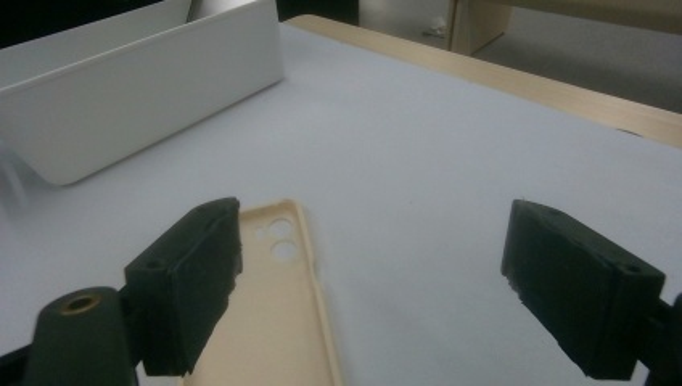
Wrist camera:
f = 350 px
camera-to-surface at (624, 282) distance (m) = 0.061
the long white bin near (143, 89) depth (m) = 0.312
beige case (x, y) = (282, 296)
